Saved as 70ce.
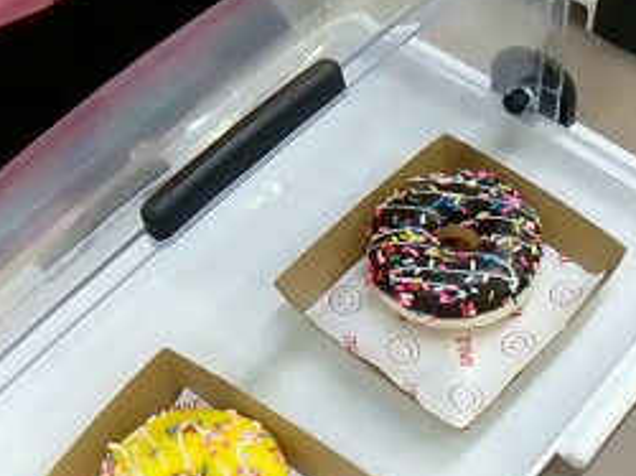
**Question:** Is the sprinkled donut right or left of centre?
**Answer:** Right.

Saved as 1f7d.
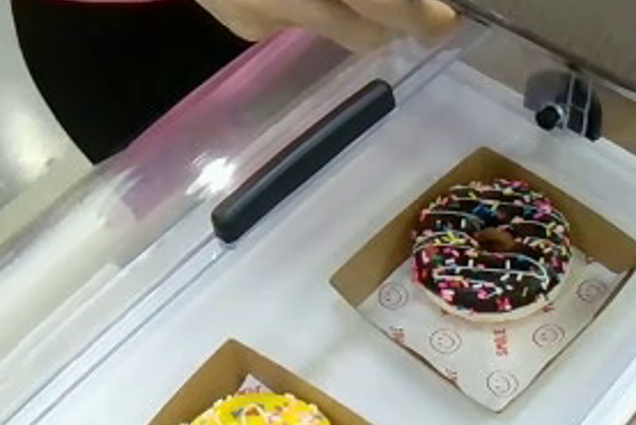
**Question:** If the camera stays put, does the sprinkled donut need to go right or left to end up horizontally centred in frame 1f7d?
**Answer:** Left.

